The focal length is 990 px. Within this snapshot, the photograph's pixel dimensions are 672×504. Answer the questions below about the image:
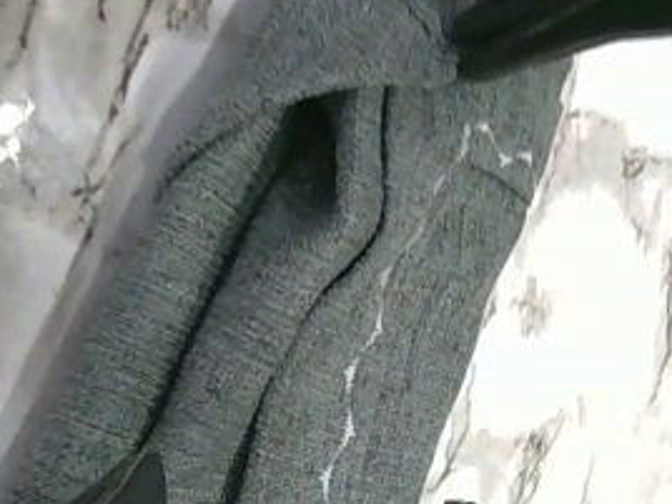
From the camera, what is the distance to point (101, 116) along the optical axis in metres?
0.178

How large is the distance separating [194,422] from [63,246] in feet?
0.126

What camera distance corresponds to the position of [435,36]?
7.76 inches

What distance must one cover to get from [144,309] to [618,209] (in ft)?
0.565

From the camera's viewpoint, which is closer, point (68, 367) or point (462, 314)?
point (68, 367)

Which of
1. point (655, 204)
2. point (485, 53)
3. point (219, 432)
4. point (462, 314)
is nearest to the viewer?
point (219, 432)

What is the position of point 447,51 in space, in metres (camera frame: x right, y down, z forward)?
(0.022, -0.038, 0.199)

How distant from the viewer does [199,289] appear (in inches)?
6.96

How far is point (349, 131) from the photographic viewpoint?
0.187m

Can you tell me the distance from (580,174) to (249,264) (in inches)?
5.25

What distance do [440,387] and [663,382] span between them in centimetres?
14.2

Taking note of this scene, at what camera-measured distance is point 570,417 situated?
289mm

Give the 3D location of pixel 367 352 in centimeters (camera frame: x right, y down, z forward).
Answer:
(0.6, 2.1, 20.1)

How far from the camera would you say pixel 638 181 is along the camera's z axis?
0.302m

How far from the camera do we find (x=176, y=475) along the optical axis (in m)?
0.169

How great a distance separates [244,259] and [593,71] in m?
0.142

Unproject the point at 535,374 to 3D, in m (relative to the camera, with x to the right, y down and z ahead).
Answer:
(0.056, 0.035, 0.275)

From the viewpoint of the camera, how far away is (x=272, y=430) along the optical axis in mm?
183

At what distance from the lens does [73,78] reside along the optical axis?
174 mm

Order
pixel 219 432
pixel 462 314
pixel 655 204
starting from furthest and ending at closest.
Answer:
1. pixel 655 204
2. pixel 462 314
3. pixel 219 432

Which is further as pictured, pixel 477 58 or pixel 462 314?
pixel 462 314

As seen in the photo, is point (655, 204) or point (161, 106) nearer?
point (161, 106)

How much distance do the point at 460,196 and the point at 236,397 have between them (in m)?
0.070
